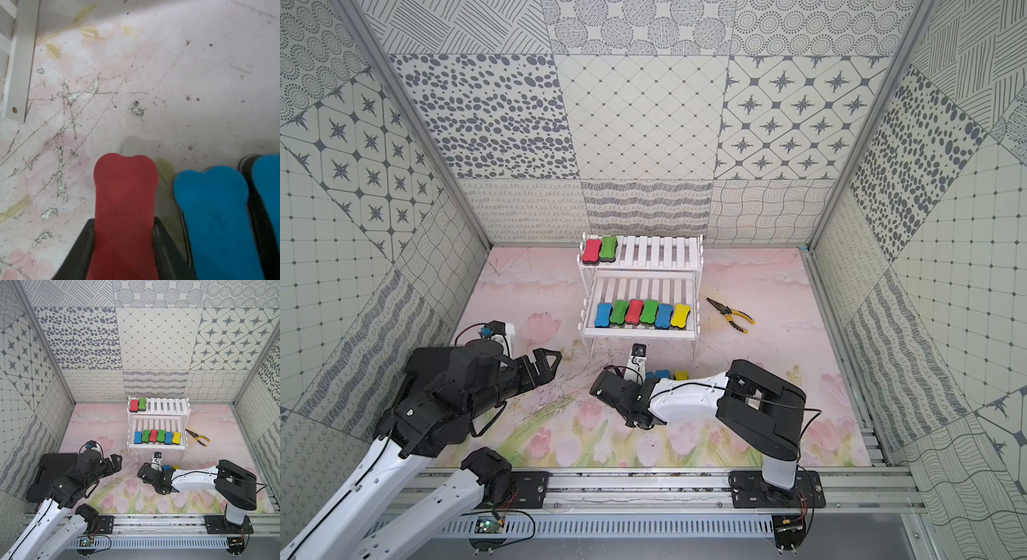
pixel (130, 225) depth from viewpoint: 0.09m.
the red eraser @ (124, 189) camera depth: 0.09m.
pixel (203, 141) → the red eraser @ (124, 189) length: 0.06m.
